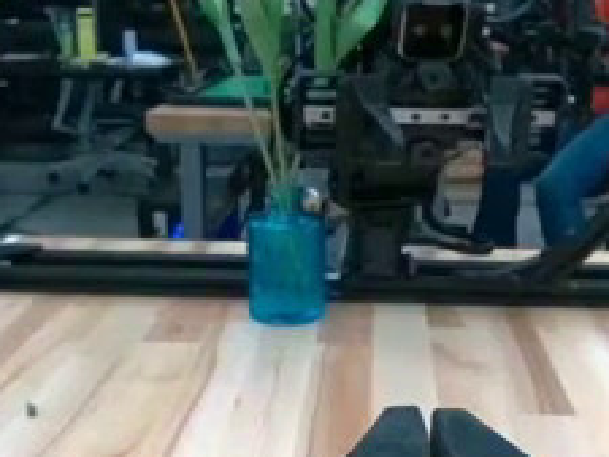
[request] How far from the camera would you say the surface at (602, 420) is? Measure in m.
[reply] 0.54
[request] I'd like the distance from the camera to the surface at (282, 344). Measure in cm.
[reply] 67
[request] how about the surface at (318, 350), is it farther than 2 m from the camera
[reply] no
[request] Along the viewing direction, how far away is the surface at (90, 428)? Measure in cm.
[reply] 53
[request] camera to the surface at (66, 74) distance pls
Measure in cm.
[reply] 457
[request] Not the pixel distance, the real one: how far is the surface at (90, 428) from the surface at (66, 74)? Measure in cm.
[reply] 427
